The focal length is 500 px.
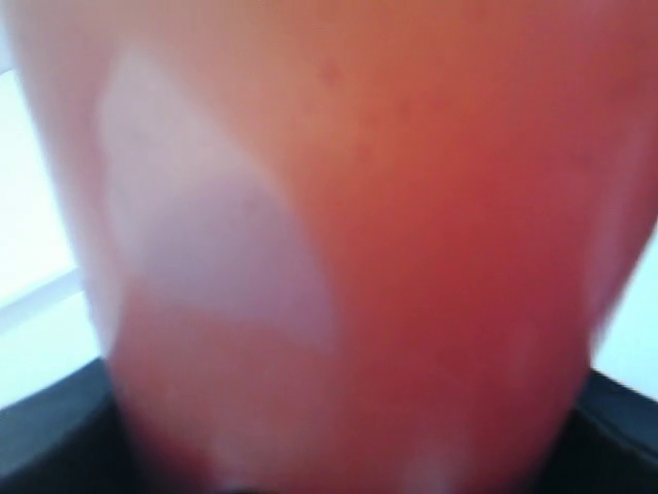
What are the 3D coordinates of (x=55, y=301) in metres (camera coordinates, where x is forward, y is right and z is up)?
(0.305, -0.162, -0.046)

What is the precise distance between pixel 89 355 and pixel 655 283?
385mm

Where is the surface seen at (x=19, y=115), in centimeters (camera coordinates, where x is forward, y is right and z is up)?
(45.0, -27.1, 9.5)

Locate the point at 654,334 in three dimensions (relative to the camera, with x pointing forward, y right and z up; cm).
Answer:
(33.8, 21.6, -7.3)

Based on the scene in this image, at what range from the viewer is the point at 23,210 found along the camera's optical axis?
0.363 metres

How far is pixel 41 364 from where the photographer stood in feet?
0.897

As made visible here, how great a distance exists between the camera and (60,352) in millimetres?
280

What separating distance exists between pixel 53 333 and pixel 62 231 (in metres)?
0.091

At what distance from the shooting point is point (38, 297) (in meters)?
0.304

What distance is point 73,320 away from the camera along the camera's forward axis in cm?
29.7

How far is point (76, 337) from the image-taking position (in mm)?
289

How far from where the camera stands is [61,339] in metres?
0.286

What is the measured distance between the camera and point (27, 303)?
30.0cm

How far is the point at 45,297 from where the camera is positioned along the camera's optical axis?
1.001ft
